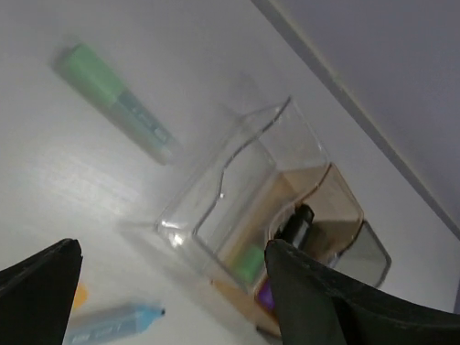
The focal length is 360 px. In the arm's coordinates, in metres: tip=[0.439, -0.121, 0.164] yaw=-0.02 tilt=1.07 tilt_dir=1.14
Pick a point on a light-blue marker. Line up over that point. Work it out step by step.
Light-blue marker: at (99, 328)
Spot straight below the gripper: (67, 237)
Error right in the picture ≈ 0.022 m
Error up in the picture ≈ -0.069 m
Picture right, in the arm's axes = (cos(yaw), sin(yaw)) = (cos(-0.02), sin(-0.02)) = (1.000, -0.020)
Picture up, in the arm's axes = (-sin(yaw), cos(yaw)) = (0.020, 1.000)
Move = error right × picture right + error up × picture up = 0.022 × (1.000, -0.020) + (-0.069) × (0.020, 1.000) = (0.021, -0.069) m
Goal = tip + move = (0.439, -0.121) + (0.021, -0.069) = (0.460, -0.190) m
Distance to move = √(0.021² + (-0.069)²) = 0.072 m
Lined up to begin with (within 0.02 m)? 0.072 ≥ 0.02, so no
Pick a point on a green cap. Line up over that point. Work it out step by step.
Green cap: at (80, 67)
Spot straight below the gripper: (67, 237)
Error right in the picture ≈ 0.004 m
Error up in the picture ≈ 0.126 m
Picture right, in the arm's axes = (cos(yaw), sin(yaw)) = (cos(-0.02), sin(-0.02)) = (1.000, -0.020)
Picture up, in the arm's axes = (-sin(yaw), cos(yaw)) = (0.020, 1.000)
Move = error right × picture right + error up × picture up = 0.004 × (1.000, -0.020) + 0.126 × (0.020, 1.000) = (0.007, 0.126) m
Goal = tip + move = (0.439, -0.121) + (0.007, 0.126) = (0.446, 0.005) m
Distance to move = √(0.007² + 0.126²) = 0.126 m
Lined up to begin with (within 0.02 m)? 0.126 ≥ 0.02, so no
